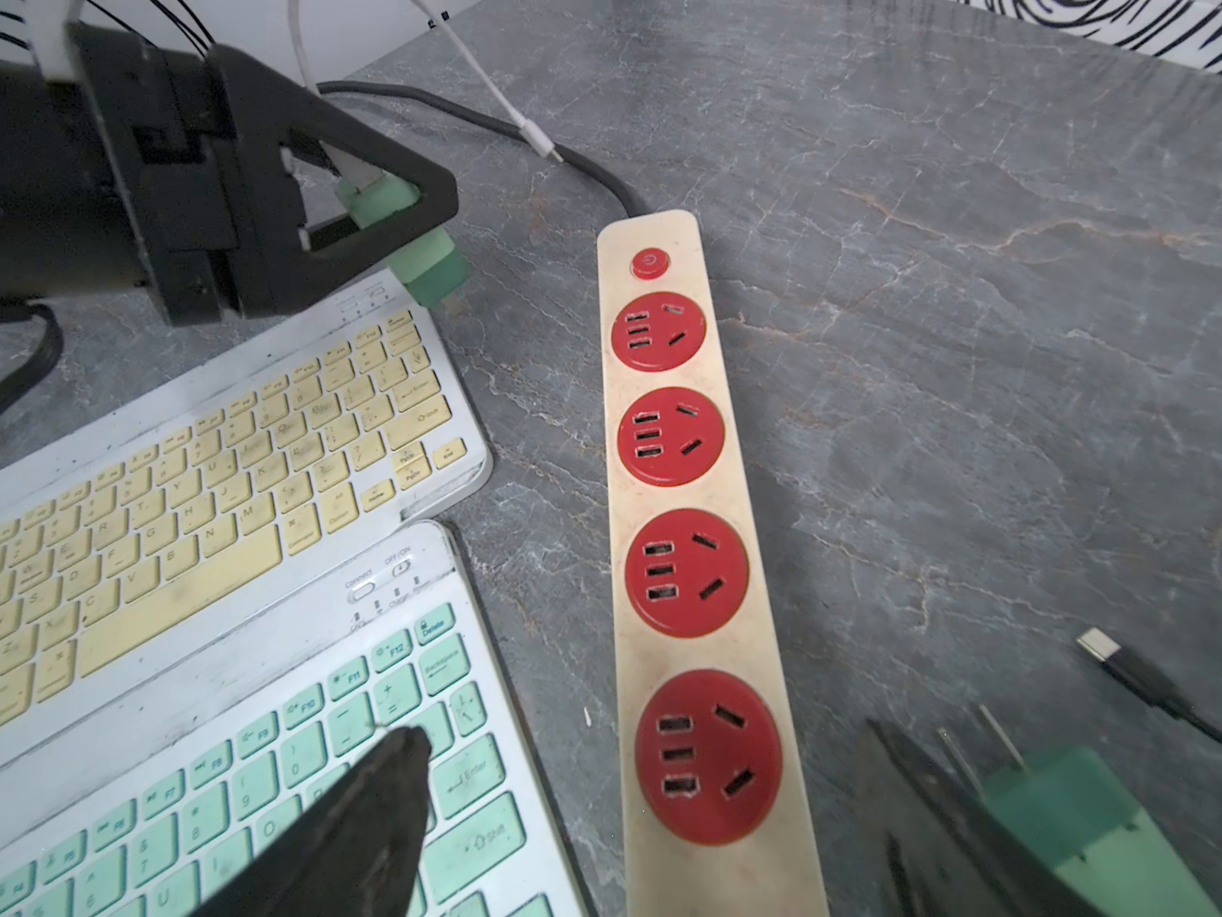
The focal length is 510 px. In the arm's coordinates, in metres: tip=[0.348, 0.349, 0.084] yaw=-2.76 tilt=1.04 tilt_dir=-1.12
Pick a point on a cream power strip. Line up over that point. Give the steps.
Cream power strip: at (677, 516)
Going straight down, the gripper lands at: (663, 764)
Offset right in the image ≈ 0.005 m
Offset up in the image ≈ 0.063 m
Image right, in the arm's axes = (cos(yaw), sin(yaw)) = (cos(-2.76), sin(-2.76)) = (-0.928, -0.372)
Image up, in the arm's axes = (-sin(yaw), cos(yaw)) = (0.372, -0.928)
Move = offset right × image right + offset up × image up = 0.005 × (-0.928, -0.372) + 0.063 × (0.372, -0.928) = (0.019, -0.060) m
Goal = tip + move = (0.348, 0.349) + (0.019, -0.060) = (0.367, 0.289) m
Distance to move = √(0.019² + (-0.060)²) = 0.063 m
Lined up before moving (within 0.02 m)? 0.063 ≥ 0.02, so no
